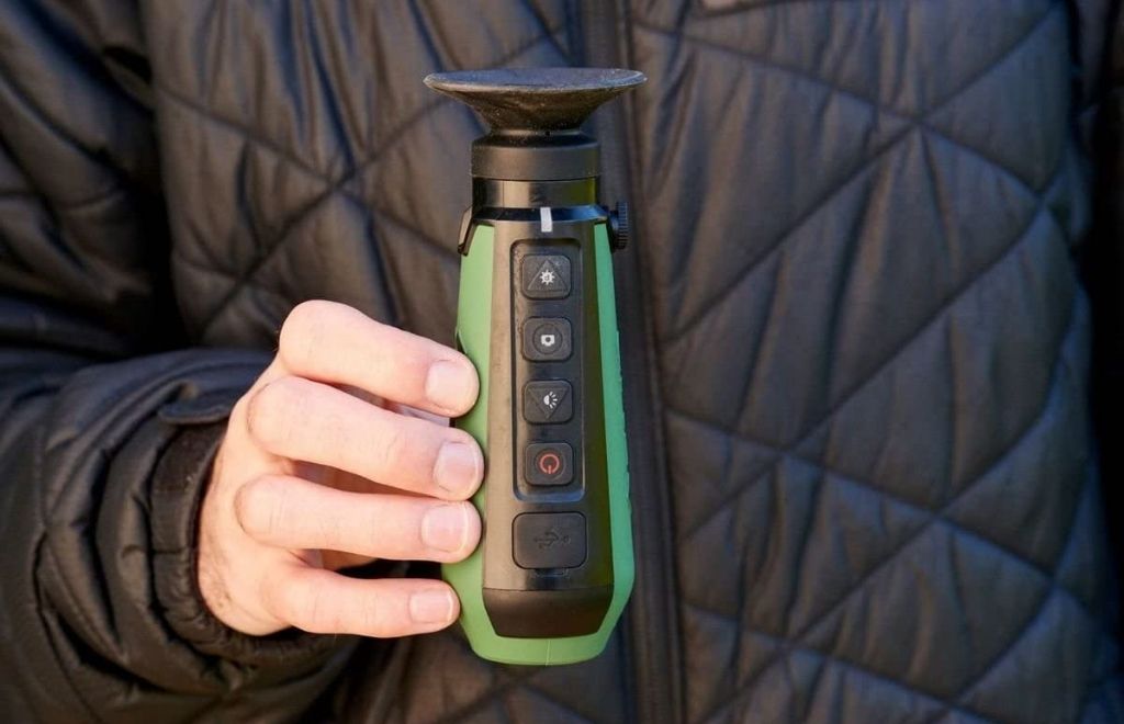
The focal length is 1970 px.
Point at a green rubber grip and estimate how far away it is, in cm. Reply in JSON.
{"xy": [479, 431], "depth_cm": 50.3}
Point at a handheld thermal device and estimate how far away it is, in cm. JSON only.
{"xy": [542, 370], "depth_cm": 49.7}
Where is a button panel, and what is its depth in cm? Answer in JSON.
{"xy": [548, 403], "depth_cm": 49.7}
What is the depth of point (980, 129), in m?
0.645
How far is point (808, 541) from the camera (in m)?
0.644
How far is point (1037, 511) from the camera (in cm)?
66.1
